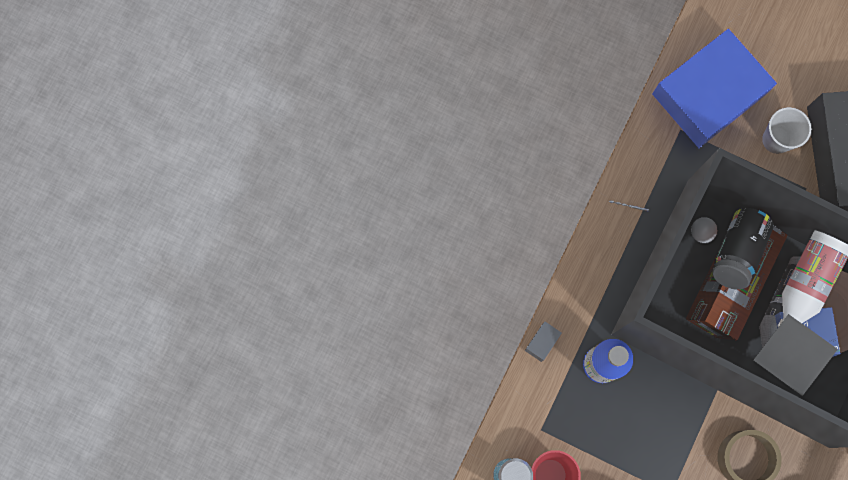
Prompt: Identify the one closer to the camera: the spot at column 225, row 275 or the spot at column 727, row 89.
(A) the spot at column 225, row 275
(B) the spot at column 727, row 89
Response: (B) the spot at column 727, row 89

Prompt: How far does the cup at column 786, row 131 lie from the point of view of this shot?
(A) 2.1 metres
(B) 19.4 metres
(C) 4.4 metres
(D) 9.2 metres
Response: (A) 2.1 metres

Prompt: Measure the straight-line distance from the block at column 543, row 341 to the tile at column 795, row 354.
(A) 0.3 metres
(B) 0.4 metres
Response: (B) 0.4 metres

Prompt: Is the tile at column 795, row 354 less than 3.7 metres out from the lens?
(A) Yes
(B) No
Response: (A) Yes

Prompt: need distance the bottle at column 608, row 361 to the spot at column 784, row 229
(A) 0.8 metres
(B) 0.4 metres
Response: (B) 0.4 metres

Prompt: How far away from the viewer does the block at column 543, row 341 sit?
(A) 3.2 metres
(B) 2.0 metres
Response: (B) 2.0 metres

